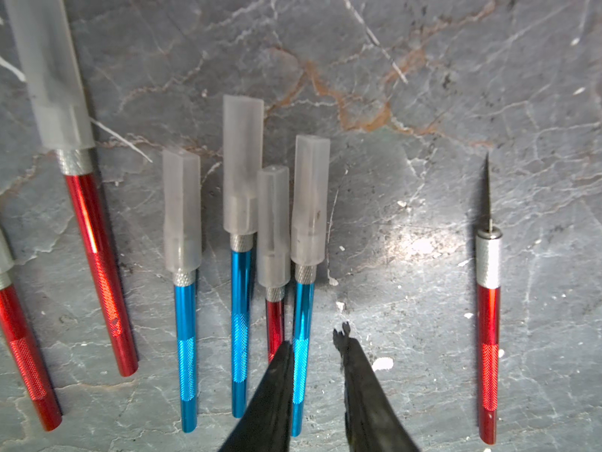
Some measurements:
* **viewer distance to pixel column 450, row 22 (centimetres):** 6.6
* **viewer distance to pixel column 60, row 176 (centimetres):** 9.8
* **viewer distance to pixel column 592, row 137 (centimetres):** 7.2
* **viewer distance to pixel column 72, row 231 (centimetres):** 10.8
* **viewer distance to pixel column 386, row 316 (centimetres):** 10.8
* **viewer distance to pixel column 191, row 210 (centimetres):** 9.0
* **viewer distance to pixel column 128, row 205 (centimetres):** 10.0
